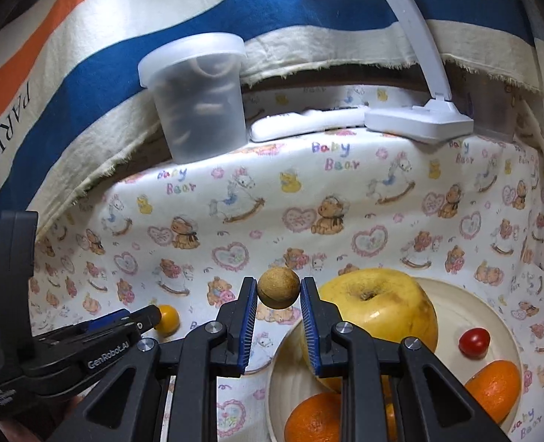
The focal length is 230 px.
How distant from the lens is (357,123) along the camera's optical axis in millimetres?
207

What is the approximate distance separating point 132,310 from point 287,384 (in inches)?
8.11

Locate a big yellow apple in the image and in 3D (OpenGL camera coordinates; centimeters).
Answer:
[379,309], at (5.3, -4.4, -9.9)

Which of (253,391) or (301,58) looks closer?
(253,391)

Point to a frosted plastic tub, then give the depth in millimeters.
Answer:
(200, 100), 164 millimeters

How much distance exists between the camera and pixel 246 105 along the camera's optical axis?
0.261m

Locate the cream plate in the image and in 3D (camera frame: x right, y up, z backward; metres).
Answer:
(464,309), at (0.172, -0.078, -0.137)

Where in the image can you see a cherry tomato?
(474, 340)

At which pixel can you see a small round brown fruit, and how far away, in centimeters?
(279, 288), 11.1 centimeters

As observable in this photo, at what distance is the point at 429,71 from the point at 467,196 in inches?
5.62

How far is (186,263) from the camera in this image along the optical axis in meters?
0.219

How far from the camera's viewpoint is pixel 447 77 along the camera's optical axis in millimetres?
156

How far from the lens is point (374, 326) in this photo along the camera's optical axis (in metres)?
0.093

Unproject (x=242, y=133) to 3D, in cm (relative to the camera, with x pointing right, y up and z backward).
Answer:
(-2.8, 8.1, -19.9)

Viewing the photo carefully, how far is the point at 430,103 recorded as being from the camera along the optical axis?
7.67 inches

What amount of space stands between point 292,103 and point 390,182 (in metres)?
0.159

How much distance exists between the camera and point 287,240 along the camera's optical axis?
0.203 m

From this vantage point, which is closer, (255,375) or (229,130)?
(255,375)

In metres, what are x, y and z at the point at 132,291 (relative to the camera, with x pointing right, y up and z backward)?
(-0.172, -0.086, -0.234)

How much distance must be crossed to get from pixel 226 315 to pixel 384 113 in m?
0.199

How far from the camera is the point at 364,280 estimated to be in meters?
0.124
